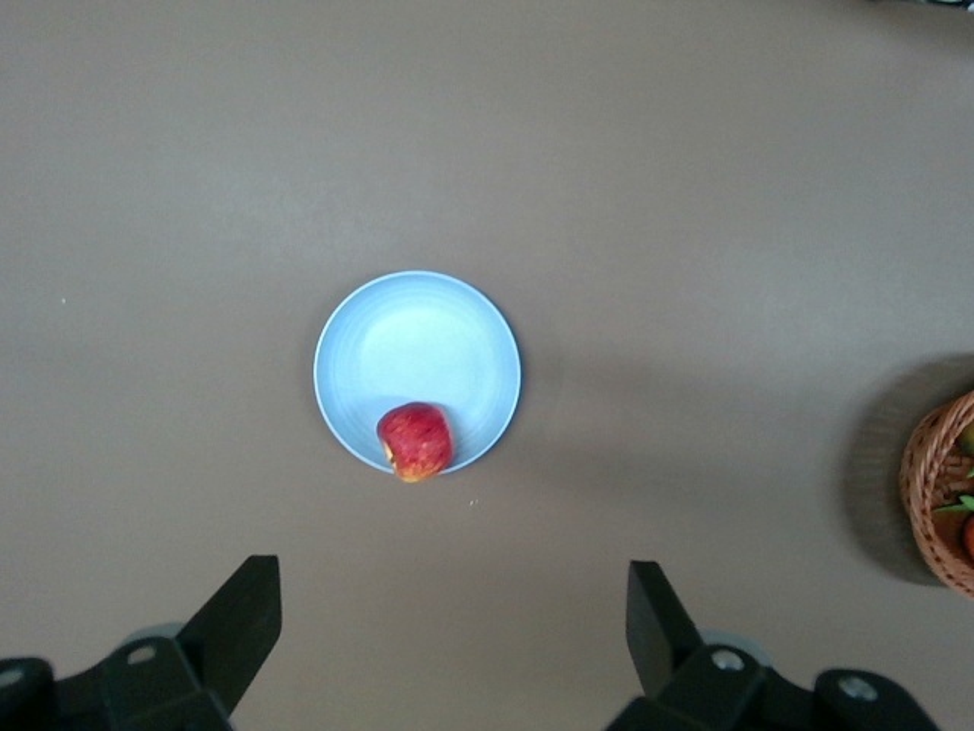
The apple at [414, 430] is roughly 2.4 inches across.
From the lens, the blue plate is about 23.0 inches away.
